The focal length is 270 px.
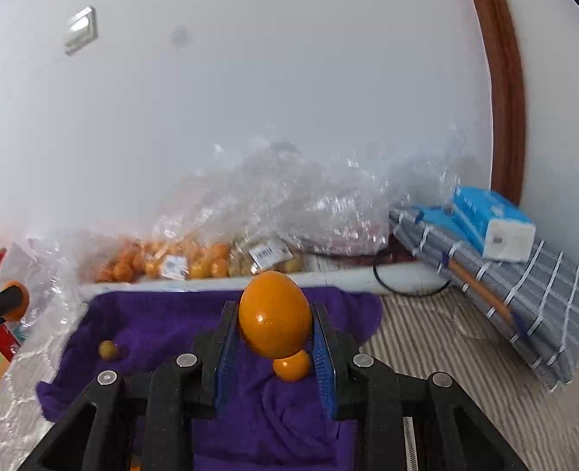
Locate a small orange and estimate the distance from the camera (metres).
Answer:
(291, 364), 0.220 metres

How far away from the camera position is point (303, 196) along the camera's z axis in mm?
404

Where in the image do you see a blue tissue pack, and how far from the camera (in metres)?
[490,225], 0.264 metres

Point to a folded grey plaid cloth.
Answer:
(529,294)

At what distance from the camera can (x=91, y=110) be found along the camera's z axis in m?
0.366

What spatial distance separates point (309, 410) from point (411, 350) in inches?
4.95

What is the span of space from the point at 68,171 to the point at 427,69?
0.737 metres

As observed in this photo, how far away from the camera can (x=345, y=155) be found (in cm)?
42.8

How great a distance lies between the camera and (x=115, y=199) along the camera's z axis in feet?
1.480

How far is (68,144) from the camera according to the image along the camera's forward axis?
0.390m

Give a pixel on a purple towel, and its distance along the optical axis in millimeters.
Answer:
[166, 324], 312 millimeters

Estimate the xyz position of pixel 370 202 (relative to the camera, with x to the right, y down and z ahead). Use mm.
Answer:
(114, -46, 362)

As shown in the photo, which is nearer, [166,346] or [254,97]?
[166,346]

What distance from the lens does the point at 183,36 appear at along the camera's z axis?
327mm

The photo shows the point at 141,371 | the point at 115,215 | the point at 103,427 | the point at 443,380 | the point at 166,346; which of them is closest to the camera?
the point at 103,427

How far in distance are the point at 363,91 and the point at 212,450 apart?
50.5 cm

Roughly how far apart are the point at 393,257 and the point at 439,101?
0.301 meters

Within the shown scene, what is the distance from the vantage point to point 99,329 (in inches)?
11.02

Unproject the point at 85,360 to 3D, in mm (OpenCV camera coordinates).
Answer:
(-259, 160, 238)

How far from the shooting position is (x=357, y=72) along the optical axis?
366 millimetres

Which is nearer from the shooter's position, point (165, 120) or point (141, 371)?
point (141, 371)
